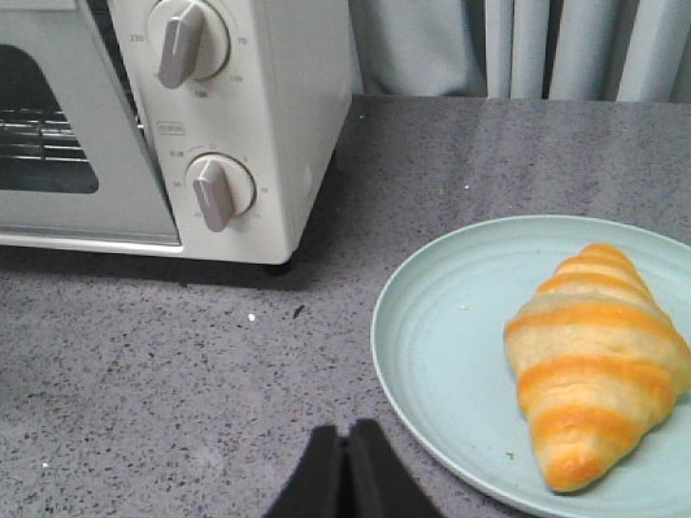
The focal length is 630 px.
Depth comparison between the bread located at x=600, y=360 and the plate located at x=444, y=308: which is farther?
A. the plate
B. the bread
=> A. the plate
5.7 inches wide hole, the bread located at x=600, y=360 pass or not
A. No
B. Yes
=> B. Yes
